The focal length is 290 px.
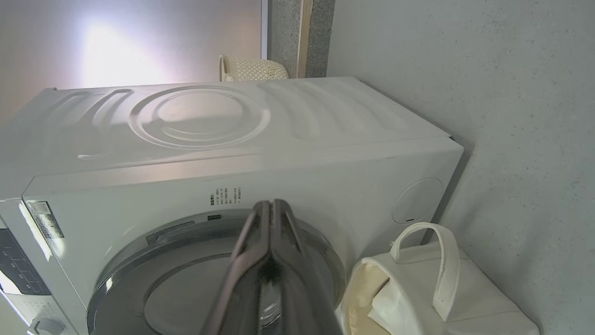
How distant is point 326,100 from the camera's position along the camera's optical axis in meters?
0.64

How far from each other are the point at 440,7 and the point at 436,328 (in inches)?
21.14

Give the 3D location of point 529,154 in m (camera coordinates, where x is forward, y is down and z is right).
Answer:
(0.449, -0.019, 0.340)

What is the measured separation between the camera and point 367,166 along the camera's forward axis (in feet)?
1.51

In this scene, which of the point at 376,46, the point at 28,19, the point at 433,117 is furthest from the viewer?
the point at 28,19

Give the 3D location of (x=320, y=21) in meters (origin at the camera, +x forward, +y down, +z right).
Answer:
(0.873, -0.439, 0.067)

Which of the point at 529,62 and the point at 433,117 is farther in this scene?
the point at 433,117

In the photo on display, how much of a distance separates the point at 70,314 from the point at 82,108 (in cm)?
37.3

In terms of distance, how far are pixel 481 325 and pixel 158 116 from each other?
615 mm

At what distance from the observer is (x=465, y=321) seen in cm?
41.9

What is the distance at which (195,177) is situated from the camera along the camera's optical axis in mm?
381

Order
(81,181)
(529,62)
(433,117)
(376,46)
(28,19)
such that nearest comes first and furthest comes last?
(81,181), (529,62), (433,117), (376,46), (28,19)

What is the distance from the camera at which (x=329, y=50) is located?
3.020 feet

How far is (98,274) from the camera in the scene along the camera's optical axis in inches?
15.91

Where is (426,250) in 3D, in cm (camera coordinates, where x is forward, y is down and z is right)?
(52.9, 14.4, 22.3)

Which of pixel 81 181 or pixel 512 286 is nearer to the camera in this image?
pixel 81 181

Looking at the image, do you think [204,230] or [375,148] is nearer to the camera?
[204,230]

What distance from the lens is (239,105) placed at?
592 millimetres

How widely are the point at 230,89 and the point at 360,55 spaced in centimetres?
36.3

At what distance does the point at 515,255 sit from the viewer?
1.582 ft

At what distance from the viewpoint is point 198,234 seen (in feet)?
1.36

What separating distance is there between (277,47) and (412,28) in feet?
1.76

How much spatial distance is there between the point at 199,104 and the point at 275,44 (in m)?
0.57
